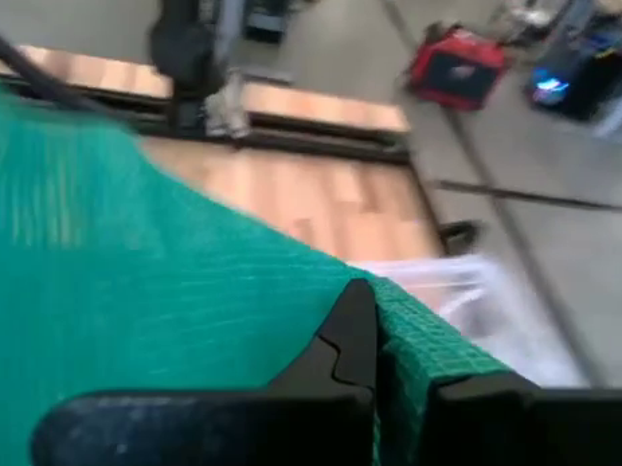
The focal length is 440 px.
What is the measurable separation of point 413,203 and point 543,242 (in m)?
1.60

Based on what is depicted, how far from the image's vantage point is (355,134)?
2.447 feet

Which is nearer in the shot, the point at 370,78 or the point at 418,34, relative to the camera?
the point at 370,78

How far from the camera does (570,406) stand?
0.03 meters

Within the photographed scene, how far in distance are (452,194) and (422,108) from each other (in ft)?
2.34

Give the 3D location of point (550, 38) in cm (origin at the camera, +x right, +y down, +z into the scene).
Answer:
(189.2, -154.0, 331.4)

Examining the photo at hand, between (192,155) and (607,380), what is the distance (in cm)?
169.4

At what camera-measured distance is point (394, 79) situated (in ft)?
8.64

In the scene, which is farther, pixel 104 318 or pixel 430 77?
pixel 430 77

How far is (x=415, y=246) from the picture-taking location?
620 millimetres

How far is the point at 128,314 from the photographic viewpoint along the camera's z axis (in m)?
0.14

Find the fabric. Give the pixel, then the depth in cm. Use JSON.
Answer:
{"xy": [77, 288], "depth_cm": 14.2}

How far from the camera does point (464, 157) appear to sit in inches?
89.62

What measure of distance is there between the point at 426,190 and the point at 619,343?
153.7cm

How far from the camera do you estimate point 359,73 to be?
258.5 cm

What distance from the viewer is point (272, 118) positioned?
70.9cm

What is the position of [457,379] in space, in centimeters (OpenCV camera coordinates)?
(2.0, 2.0, 6.0)

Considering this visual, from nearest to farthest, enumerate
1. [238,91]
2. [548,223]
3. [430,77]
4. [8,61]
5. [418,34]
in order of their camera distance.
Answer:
[8,61], [238,91], [548,223], [430,77], [418,34]
